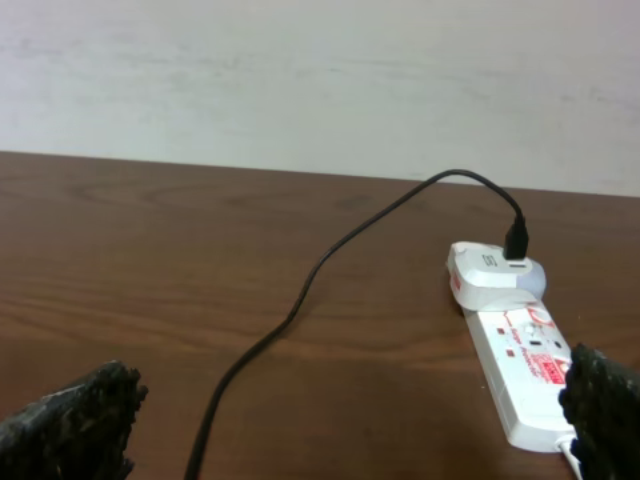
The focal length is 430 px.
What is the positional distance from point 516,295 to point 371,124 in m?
0.335

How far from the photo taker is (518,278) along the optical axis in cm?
32.4

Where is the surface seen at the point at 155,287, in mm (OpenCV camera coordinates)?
(-146, 42, 390)

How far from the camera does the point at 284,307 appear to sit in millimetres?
374

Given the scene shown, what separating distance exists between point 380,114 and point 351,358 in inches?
14.35

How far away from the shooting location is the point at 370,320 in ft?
1.188

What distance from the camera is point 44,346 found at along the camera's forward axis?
32.7 cm

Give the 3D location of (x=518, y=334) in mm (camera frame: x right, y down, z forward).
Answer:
(148, 70, 316)

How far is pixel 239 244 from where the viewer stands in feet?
1.494

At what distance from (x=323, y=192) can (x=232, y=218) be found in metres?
0.131

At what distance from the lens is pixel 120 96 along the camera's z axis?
0.587 m

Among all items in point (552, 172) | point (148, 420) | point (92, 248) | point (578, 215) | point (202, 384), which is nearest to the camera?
point (148, 420)

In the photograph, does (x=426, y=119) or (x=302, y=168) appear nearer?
(x=426, y=119)

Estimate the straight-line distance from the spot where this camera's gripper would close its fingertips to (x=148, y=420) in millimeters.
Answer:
228

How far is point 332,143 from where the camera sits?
0.602 m

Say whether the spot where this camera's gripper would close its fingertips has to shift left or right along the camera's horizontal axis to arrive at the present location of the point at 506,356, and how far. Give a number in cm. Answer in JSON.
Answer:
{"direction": "right", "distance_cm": 12.6}

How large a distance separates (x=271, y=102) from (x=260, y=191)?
122 mm

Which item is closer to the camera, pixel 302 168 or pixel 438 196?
pixel 438 196

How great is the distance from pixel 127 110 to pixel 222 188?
17.6cm

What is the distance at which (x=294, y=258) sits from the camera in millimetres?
439

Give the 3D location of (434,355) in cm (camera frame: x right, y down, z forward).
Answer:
(8.8, 8.9, 33.1)

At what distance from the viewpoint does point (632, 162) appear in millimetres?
586

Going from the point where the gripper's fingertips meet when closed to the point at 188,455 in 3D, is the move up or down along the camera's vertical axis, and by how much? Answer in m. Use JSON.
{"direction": "down", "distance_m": 0.093}

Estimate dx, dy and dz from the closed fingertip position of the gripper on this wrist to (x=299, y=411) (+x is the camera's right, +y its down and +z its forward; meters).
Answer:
(-0.017, 0.078, 0.190)

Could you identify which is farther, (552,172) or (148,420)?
(552,172)

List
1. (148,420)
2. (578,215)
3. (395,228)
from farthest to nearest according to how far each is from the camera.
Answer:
(578,215)
(395,228)
(148,420)

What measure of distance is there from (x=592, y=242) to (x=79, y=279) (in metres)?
0.543
